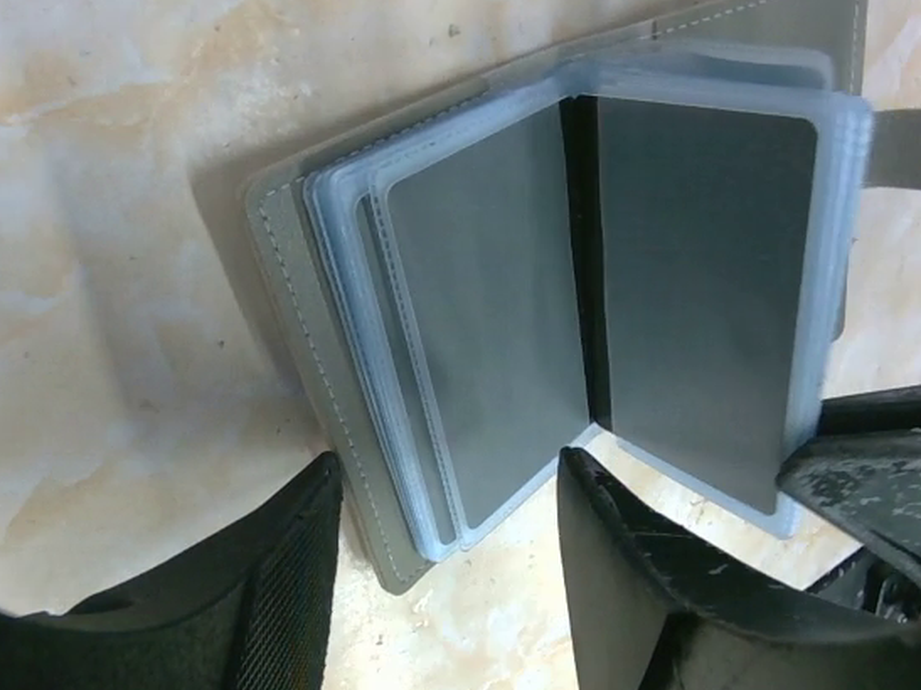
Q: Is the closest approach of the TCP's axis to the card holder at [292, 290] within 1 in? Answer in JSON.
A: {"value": false}
